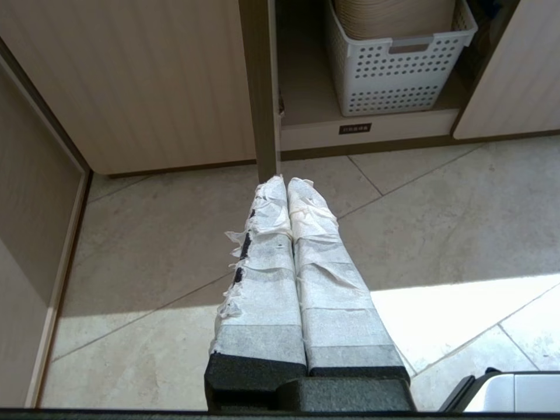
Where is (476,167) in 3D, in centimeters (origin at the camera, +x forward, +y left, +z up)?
(92.6, -46.2, 10.0)

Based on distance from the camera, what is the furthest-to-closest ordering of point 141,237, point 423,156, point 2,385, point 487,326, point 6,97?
point 423,156
point 141,237
point 487,326
point 6,97
point 2,385

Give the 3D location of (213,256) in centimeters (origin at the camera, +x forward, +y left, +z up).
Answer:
(80.5, 14.8, -10.0)

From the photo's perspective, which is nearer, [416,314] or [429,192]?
[416,314]

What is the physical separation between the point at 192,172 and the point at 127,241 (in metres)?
0.233

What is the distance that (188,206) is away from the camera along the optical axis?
87.7 centimetres

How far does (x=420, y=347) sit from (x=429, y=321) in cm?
5.5

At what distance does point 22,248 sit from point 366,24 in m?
0.771

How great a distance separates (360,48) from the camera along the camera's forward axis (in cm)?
75.8

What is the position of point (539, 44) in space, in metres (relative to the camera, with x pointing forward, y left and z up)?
(0.716, -0.469, 0.301)

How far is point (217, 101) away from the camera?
74.4 cm

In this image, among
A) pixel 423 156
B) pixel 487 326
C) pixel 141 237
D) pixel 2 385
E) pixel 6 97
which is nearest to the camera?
pixel 2 385

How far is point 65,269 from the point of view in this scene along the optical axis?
76.3cm

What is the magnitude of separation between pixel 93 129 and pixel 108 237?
24.2 centimetres

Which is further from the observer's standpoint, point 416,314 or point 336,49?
point 336,49

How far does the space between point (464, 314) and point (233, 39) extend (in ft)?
2.162

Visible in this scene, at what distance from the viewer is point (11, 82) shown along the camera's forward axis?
2.141 feet

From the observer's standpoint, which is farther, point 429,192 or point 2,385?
point 429,192

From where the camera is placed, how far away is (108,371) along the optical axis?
26.51 inches

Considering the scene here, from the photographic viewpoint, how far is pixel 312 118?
2.958 feet

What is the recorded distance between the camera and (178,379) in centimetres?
66.7

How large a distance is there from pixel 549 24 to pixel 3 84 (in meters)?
0.964

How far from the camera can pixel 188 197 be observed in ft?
2.928
